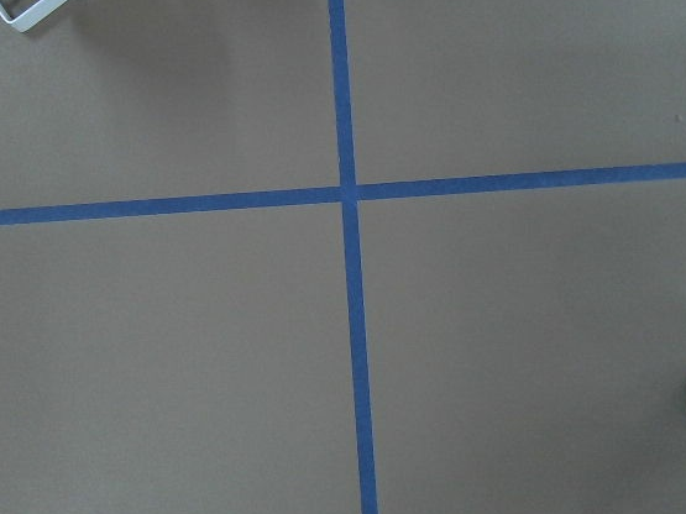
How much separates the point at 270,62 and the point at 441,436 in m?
0.259

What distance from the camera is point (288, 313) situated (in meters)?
0.362

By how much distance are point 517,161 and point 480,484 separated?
202 millimetres

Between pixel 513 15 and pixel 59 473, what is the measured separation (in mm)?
409

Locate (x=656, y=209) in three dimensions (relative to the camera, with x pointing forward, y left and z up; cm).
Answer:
(35.9, -19.3, 2.9)

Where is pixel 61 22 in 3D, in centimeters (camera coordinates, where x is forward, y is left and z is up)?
(36.6, 18.2, 15.2)

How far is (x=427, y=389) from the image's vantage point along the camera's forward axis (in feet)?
1.181

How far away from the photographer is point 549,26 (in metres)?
0.362

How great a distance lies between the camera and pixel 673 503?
1.170 ft

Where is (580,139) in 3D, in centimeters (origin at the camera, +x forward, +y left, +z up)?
(36.0, -14.7, 7.3)

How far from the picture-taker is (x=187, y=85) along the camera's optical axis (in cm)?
36.5

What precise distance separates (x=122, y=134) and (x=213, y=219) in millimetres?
80

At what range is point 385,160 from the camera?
1.188ft

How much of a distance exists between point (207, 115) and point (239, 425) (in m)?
0.198

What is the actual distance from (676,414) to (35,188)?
0.427 m

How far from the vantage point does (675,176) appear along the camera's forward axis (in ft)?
1.178

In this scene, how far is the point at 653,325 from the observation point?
1.176ft

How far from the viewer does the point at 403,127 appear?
0.362 metres
